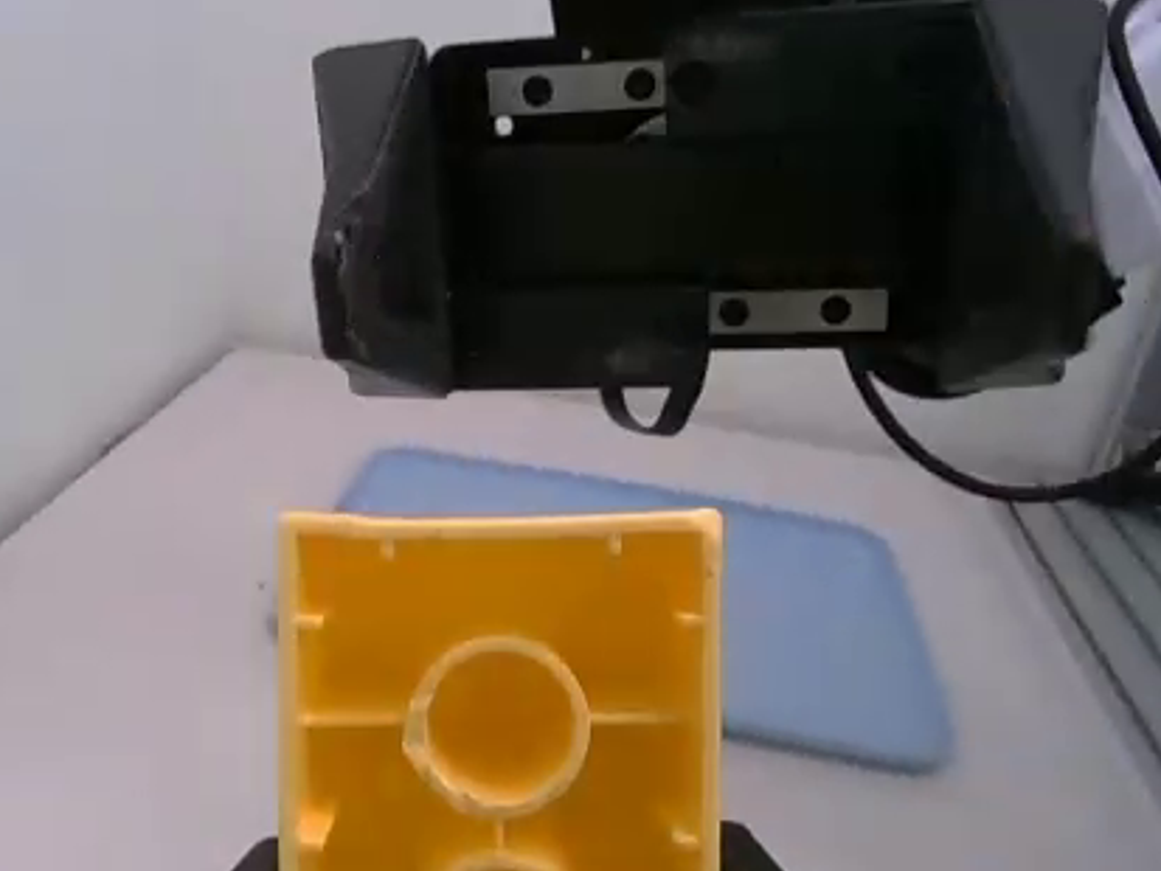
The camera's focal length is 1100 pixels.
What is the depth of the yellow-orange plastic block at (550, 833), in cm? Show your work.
Physical span ~ 3.2 cm
Endpoints: (279, 833), (718, 833)
Apparent span = 718 - 279 = 439 px
Distance from the camera = focal length * physical span / apparent span = 1100 * 3.2 / 439 = 8.0 cm
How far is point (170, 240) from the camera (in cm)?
85.5
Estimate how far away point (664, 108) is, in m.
0.198
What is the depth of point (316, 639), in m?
0.081
